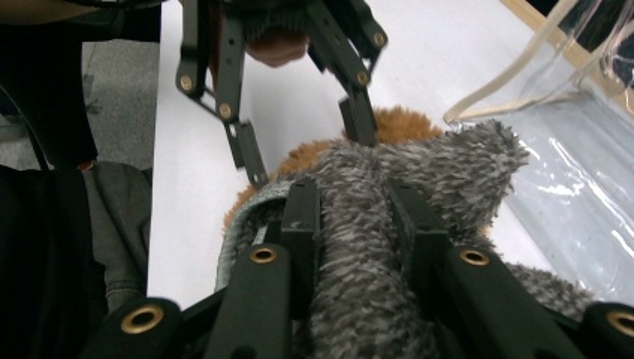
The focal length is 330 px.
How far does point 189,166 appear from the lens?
26.9cm

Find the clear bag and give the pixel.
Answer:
(582, 186)

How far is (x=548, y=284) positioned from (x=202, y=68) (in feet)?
0.532

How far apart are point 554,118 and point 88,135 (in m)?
0.583

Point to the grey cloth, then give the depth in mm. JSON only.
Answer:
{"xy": [447, 172], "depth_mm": 99}

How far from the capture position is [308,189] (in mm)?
93

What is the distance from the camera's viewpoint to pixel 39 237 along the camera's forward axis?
0.272m

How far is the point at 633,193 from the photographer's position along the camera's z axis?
296mm

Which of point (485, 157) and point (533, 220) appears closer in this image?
point (485, 157)

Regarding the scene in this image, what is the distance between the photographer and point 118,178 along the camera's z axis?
0.376 metres

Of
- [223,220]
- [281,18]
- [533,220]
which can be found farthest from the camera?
[533,220]

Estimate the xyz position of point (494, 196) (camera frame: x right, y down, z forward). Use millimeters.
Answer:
(53, 5, 96)

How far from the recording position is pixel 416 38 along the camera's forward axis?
42.3cm

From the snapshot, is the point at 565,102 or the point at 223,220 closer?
the point at 223,220

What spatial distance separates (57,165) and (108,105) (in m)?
0.887

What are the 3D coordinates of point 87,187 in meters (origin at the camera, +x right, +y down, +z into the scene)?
(-0.245, 0.009, 0.344)

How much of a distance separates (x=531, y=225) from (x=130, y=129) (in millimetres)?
1234

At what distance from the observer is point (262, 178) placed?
0.160 metres

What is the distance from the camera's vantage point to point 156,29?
111.3cm
